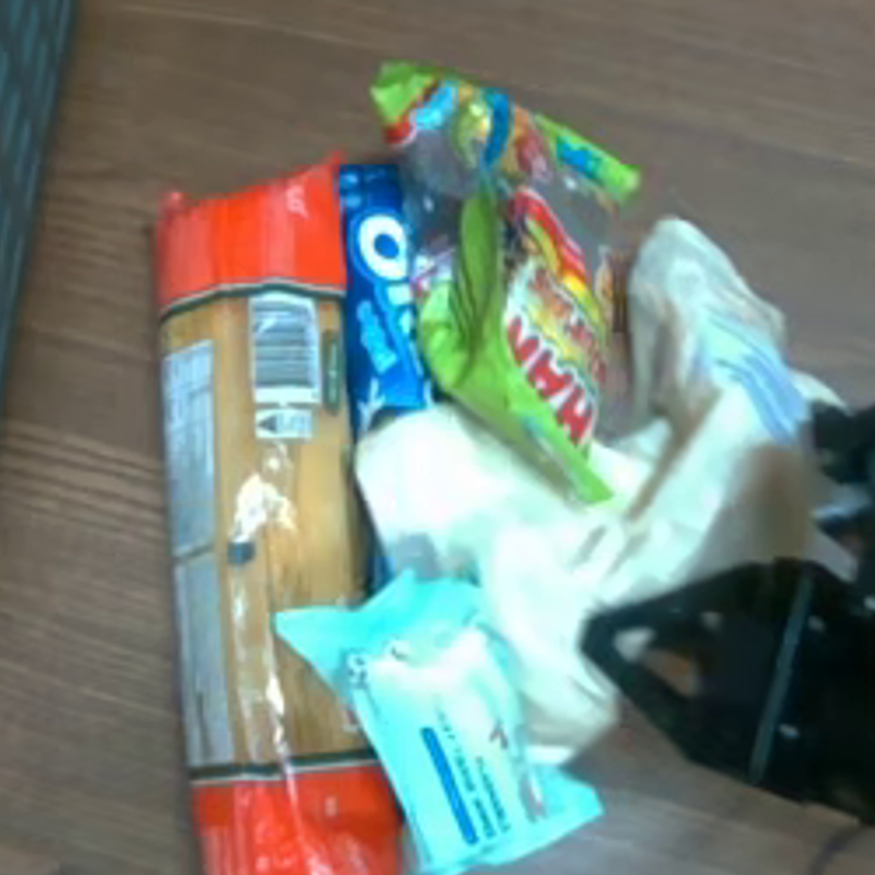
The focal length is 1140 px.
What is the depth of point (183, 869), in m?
0.434
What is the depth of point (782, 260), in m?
0.502
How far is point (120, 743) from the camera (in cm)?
44.5
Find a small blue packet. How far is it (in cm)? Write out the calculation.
Position in the image: (407, 652)
Opposite edges: (374, 595), (513, 858)
Span in the image = √((513 − 374)² + (858 − 595)²) = 297 px
Real span ≈ 10.5 cm
Distance = focal length × real span / span in the image = 1140 × 10.5 / 297 = 40.3 cm
